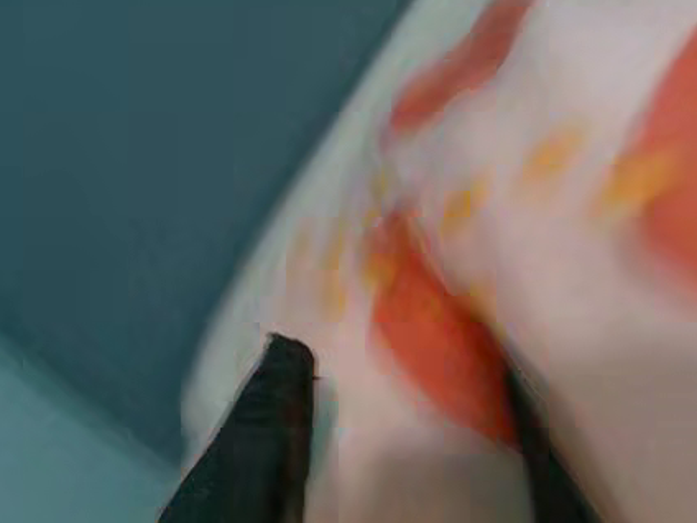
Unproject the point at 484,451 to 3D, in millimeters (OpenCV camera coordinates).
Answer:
(20, 28, 97)

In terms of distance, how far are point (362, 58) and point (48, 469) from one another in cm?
35.7

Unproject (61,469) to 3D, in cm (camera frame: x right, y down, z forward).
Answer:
(-19.7, 14.3, 45.2)

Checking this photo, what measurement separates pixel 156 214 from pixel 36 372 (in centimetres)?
10.7

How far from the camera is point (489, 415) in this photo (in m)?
0.100

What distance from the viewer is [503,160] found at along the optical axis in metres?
0.099

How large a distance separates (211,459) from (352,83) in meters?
0.425

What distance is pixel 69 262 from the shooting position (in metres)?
0.348

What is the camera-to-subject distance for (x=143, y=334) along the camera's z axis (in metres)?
0.386

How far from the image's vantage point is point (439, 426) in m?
0.103

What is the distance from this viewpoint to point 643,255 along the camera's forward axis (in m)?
0.079

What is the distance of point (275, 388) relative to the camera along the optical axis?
9.3cm

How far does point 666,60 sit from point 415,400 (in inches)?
2.39

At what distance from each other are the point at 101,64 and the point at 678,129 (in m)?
0.325

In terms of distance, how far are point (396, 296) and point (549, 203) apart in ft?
0.130

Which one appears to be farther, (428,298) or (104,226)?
(104,226)

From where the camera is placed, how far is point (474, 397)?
0.335 feet

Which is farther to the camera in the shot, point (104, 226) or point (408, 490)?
point (104, 226)

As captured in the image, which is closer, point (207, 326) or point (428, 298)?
point (428, 298)

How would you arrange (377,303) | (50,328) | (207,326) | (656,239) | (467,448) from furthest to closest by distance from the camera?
(207,326) > (50,328) > (377,303) > (467,448) > (656,239)

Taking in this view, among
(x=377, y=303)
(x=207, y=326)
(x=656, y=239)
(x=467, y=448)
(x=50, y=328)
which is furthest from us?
(x=207, y=326)

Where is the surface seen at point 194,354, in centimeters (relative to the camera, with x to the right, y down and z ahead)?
(-9.5, 5.8, 41.3)

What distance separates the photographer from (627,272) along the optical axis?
3.13 inches
